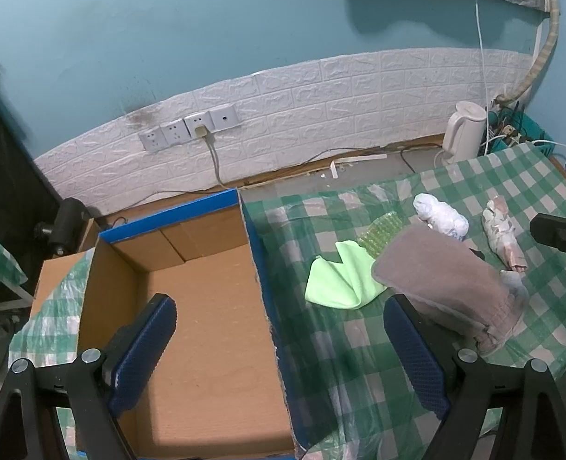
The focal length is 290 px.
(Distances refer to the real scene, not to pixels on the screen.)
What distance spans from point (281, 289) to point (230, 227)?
11.0 centimetres

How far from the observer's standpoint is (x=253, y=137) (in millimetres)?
913

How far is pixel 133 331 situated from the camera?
7.9 cm

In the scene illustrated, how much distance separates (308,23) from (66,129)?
0.857m

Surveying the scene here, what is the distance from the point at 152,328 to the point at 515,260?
432mm

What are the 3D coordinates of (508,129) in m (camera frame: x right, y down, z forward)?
(0.966, -0.412, 0.871)

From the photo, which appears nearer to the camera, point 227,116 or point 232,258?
point 232,258

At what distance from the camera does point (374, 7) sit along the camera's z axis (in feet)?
1.974

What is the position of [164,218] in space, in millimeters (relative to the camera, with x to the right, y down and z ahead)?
(-158, -15, 357)

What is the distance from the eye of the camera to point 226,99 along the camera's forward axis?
0.787m

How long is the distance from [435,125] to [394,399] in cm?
104.1

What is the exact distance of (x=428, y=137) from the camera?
39.33 inches

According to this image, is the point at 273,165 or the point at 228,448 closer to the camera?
the point at 228,448

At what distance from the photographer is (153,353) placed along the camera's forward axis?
8.3 centimetres

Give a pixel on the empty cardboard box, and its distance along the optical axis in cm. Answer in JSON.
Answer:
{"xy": [206, 322], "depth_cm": 36.5}

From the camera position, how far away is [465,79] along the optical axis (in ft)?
2.607

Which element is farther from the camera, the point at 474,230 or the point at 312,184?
the point at 312,184

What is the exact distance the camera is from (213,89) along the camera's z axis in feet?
2.482
